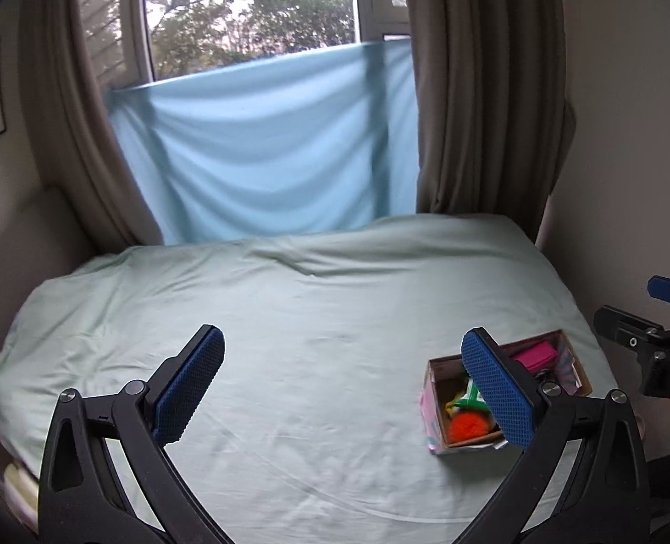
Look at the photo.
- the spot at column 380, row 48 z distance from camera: 706 millimeters
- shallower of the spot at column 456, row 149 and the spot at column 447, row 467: The spot at column 447, row 467
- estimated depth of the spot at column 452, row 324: 607 millimeters
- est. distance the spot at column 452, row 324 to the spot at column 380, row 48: 870 millimeters
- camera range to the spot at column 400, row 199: 1025 millimeters
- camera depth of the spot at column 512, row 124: 682 millimeters
